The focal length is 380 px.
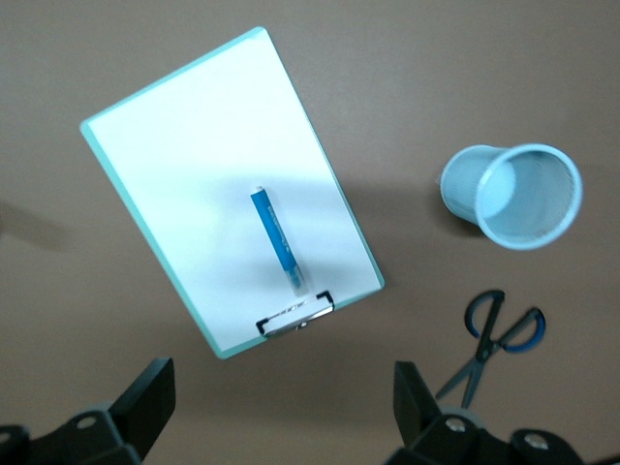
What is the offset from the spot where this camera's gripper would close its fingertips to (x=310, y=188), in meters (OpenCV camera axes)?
(0.009, -0.110, 0.246)

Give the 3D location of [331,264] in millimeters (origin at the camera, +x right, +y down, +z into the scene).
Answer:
(22, 35, 429)

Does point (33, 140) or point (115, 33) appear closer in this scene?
point (115, 33)

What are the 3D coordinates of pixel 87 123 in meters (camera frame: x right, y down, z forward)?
(-0.239, -0.118, 0.395)

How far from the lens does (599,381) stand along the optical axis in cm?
46.5

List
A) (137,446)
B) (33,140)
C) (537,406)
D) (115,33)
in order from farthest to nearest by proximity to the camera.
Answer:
(537,406)
(33,140)
(115,33)
(137,446)

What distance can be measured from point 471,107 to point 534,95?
0.217 feet

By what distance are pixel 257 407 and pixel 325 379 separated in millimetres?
96

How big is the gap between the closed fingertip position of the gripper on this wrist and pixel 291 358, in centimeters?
31.1

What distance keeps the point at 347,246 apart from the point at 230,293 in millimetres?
147

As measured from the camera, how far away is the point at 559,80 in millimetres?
384

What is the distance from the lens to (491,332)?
0.450 m

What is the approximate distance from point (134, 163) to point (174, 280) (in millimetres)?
139

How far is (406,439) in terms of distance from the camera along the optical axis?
12.8cm

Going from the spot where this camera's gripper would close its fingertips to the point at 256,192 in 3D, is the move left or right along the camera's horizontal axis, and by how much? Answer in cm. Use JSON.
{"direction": "left", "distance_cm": 5.1}

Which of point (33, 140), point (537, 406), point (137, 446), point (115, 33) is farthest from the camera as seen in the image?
point (537, 406)

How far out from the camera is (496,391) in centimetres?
47.0

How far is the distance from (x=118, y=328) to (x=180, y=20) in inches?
13.93

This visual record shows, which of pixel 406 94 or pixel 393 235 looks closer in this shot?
pixel 406 94

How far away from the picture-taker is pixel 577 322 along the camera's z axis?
1.466 feet

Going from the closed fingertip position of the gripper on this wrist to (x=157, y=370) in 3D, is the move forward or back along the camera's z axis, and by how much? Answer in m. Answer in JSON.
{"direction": "back", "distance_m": 0.028}

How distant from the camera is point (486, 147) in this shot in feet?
1.236

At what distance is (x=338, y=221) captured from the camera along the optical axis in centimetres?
41.7

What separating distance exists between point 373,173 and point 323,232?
0.279ft

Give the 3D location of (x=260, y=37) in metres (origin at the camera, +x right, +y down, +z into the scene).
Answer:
(-0.053, -0.198, 0.375)

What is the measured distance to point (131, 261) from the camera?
0.431 meters

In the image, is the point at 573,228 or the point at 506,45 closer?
the point at 506,45
